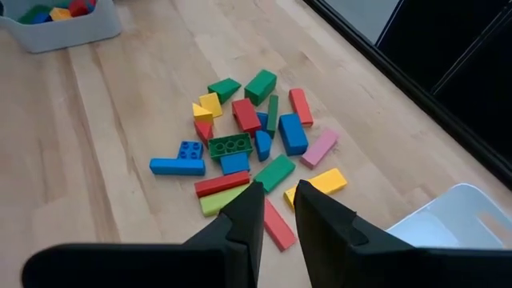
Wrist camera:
If you walked around to the far side and faced the camera, would the long green block at (x=212, y=202) be on your left or right relative to the pink bar at (x=318, y=149)? right
Answer false or true: the stray blue block at (x=294, y=137) is to the right of the long green block at (x=212, y=202). true
